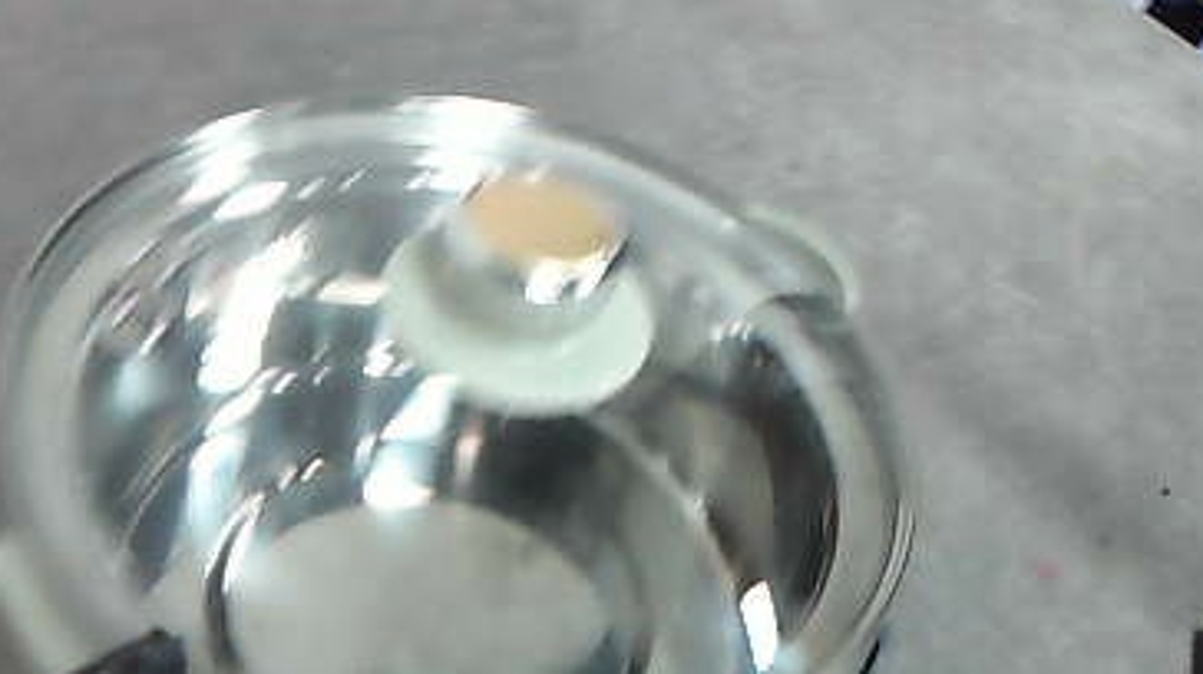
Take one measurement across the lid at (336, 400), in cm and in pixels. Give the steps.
Actual size ≈ 23.7 cm
Edges: (29, 271), (876, 628)
Size in pixels = √((876 - 29)² + (628 - 271)²) = 919 px
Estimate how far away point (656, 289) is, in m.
0.48
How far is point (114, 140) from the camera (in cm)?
64.5
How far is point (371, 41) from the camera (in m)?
0.75
